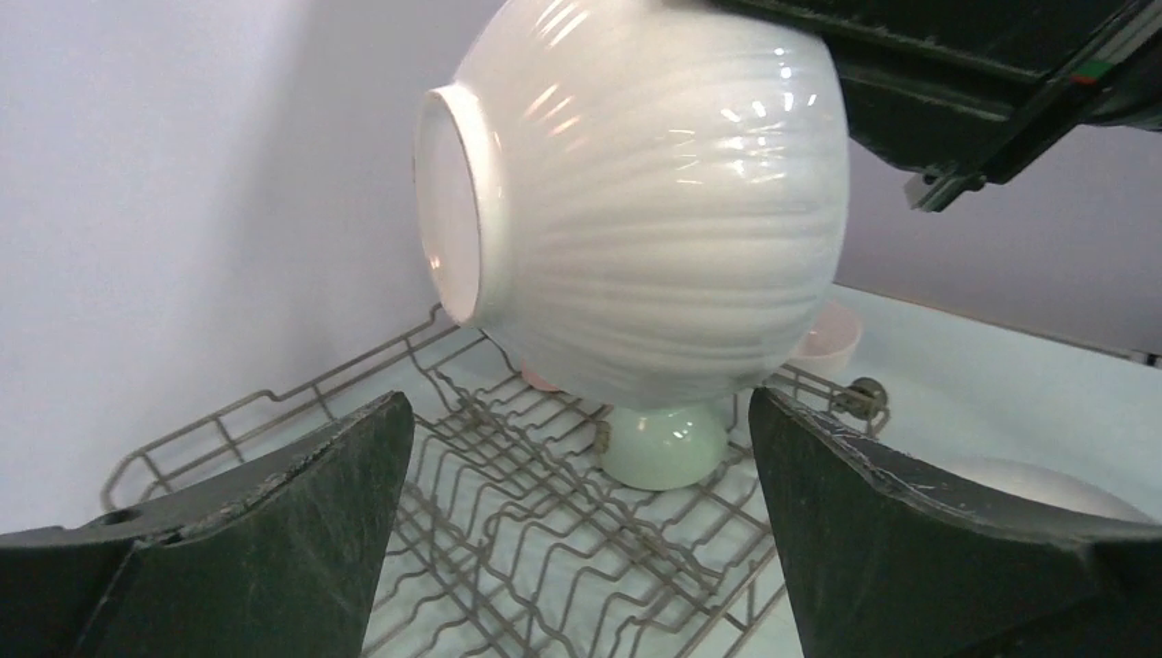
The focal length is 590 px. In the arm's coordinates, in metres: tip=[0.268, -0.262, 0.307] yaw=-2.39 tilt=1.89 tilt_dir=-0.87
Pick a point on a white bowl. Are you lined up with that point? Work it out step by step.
White bowl: pixel (631, 136)
Where the gripper would land if lowered straight down: (575, 400)
Offset right in the picture ~ 0.020 m
Offset up in the picture ~ -0.009 m (measured in the arm's xy plane; from this camera angle, the point appears above the landing spot)
Picture right, in the arm's axes = (cos(yaw), sin(yaw)) = (cos(-2.39), sin(-2.39)) = (-0.731, -0.683)
Picture up, in the arm's axes = (-sin(yaw), cos(yaw)) = (0.683, -0.731)
Move = offset right * picture right + offset up * picture up = 0.020 * (-0.731, -0.683) + (-0.009) * (0.683, -0.731) = (-0.021, -0.007) m
Target = tip + move = (0.268, -0.262) + (-0.021, -0.007) = (0.247, -0.269) m
Distance to move = sqrt((-0.021)**2 + (-0.007)**2) = 0.022 m
Lined up (within 0.02 m)? 0.022 >= 0.02, so no
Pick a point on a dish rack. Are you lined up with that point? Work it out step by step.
Dish rack: pixel (550, 562)
Where the gripper would land if lowered straight down: (575, 400)
Offset right in the picture ~ -0.066 m
Offset up in the picture ~ 0.174 m (measured in the arm's xy plane; from this camera angle, the point appears below the landing spot)
Picture right, in the arm's axes = (cos(yaw), sin(yaw)) = (cos(-2.39), sin(-2.39)) = (-0.731, -0.683)
Picture up, in the arm's axes = (-sin(yaw), cos(yaw)) = (0.683, -0.731)
Move = offset right * picture right + offset up * picture up = -0.066 * (-0.731, -0.683) + 0.174 * (0.683, -0.731) = (0.167, -0.082) m
Target = tip + move = (0.268, -0.262) + (0.167, -0.082) = (0.435, -0.344) m
Distance to move = sqrt(0.167**2 + (-0.082)**2) = 0.186 m
Lined up (within 0.02 m)? 0.186 >= 0.02, so no
